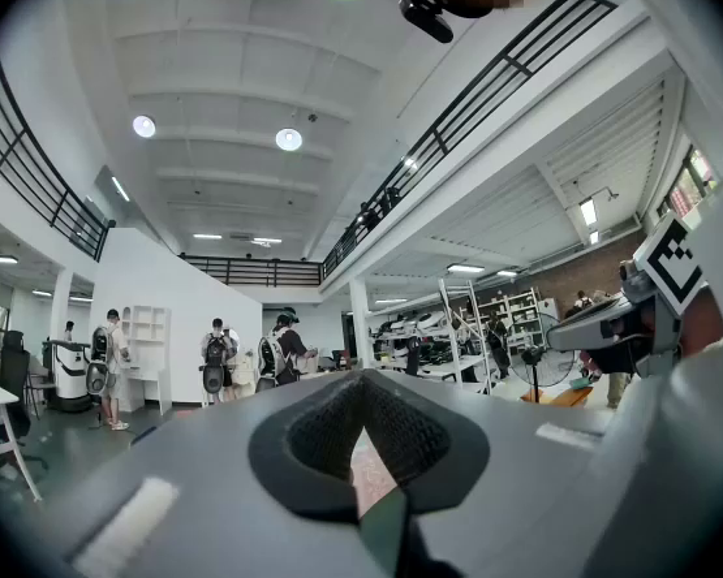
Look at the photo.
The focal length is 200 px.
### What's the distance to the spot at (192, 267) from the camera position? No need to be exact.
332 centimeters

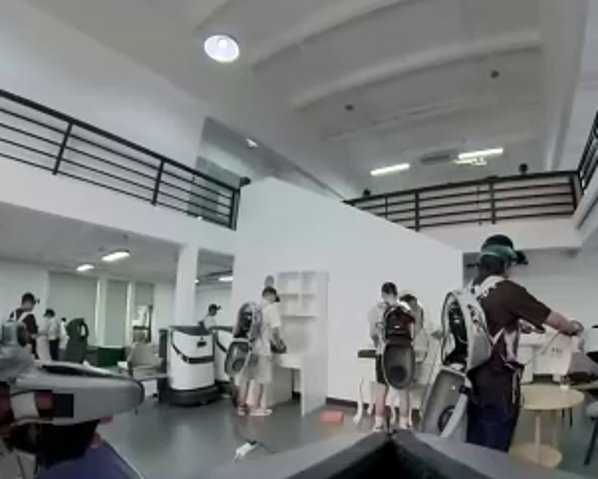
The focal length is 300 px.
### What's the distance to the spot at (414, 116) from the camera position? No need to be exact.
680 centimeters

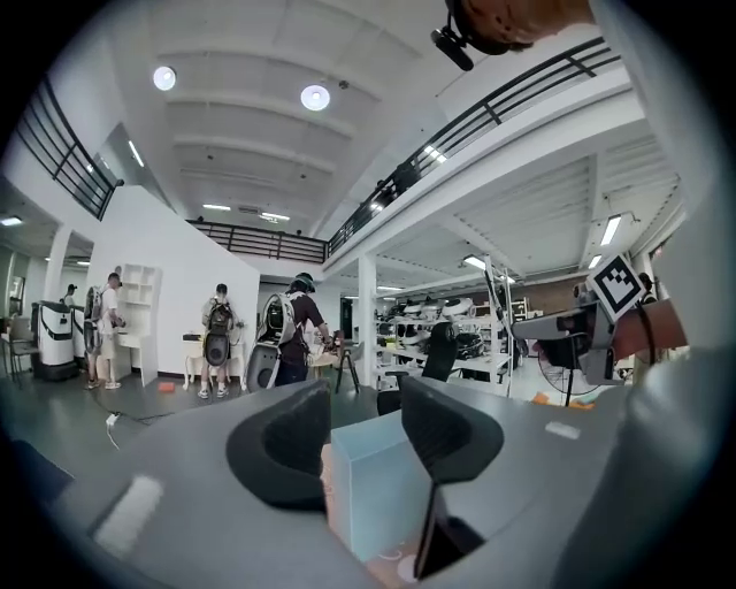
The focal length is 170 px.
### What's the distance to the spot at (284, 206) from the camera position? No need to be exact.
677 centimeters

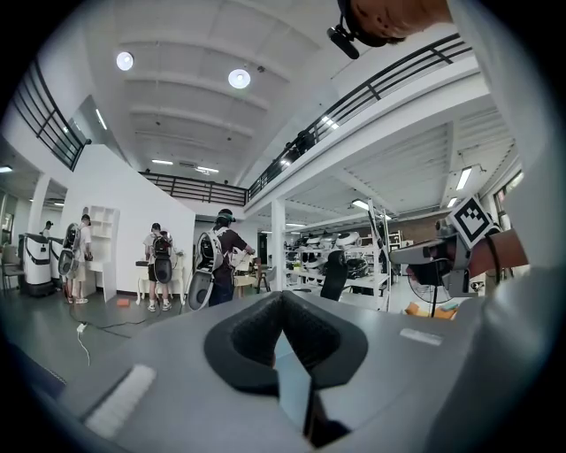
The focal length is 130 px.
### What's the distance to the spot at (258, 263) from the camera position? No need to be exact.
630 centimeters

